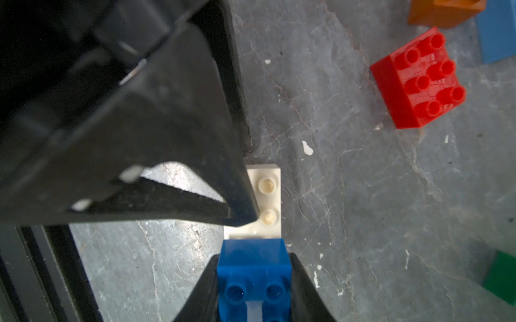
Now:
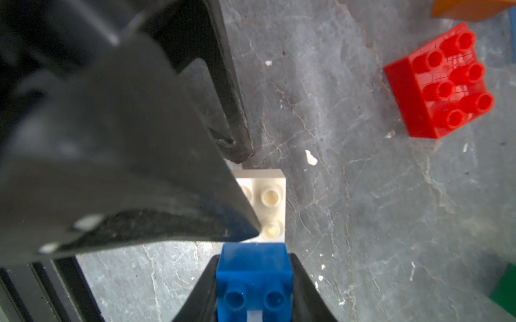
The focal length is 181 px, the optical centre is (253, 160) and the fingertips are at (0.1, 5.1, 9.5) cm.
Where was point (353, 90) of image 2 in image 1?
[344, 86]
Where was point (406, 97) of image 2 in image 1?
[390, 91]
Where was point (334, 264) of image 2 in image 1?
[331, 253]
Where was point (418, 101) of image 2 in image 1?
[401, 94]
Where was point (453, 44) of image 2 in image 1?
[427, 44]
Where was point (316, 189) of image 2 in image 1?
[313, 178]
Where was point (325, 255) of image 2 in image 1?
[322, 243]
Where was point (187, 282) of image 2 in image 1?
[187, 273]
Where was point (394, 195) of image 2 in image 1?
[386, 184]
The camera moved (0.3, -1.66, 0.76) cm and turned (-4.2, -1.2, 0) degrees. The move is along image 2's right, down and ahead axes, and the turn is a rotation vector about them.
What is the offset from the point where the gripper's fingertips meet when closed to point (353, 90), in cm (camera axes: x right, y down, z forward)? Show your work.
In image 1: (344, 86)
Lens distortion: small
Corrected for the turn = (344, 86) rotated by (4.2, 1.2, 0) degrees = (352, 69)
Disparity in y = 69 − 90 = -21 px
Pixels from centre = 69 − 160 = -91 px
Depth = (focal length × move down − pixels from centre × move ahead) ÷ disparity = (181 × (-1.66) − (-91) × 0.76) ÷ (-21) = (-300.46 − (-69.16)) ÷ (-21) = -231.3 ÷ (-21) = 11.0 cm
Right of the camera ≈ 6.2 cm
Down from the camera ≈ -4.0 cm
Offset = (right, down, depth) − fingertips = (6.2, -4.0, 11.0) − (0.1, 5.1, 9.5) = (6.1, -9.1, 1.5) cm
Between the fingers? no
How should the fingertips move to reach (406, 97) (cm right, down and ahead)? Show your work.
In image 1: (390, 91)
Lens distortion: small
Corrected for the turn = (390, 91) rotated by (4.2, 1.2, 0) degrees = (401, 74)
Disparity in y = 74 − 97 = -23 px
Pixels from centre = 74 − 160 = -86 px
Depth = (focal length × move down − pixels from centre × move ahead) ÷ disparity = (181 × (-1.66) − (-86) × 0.76) ÷ (-23) = (-300.46 − (-65.36)) ÷ (-23) = -235.1 ÷ (-23) = 10.2 cm
Right of the camera ≈ 8.7 cm
Down from the camera ≈ -3.3 cm
Offset = (right, down, depth) − fingertips = (8.7, -3.3, 10.2) − (0.1, 5.1, 9.5) = (8.6, -8.4, 0.7) cm
Between the fingers? no
